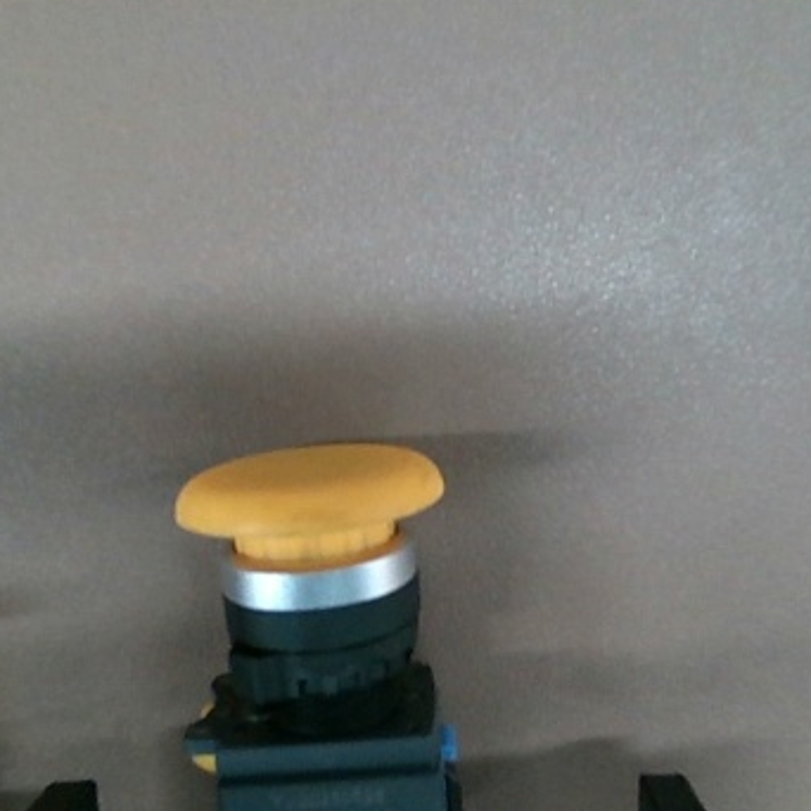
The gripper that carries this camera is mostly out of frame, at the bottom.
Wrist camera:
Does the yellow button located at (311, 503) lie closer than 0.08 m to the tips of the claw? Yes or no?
yes
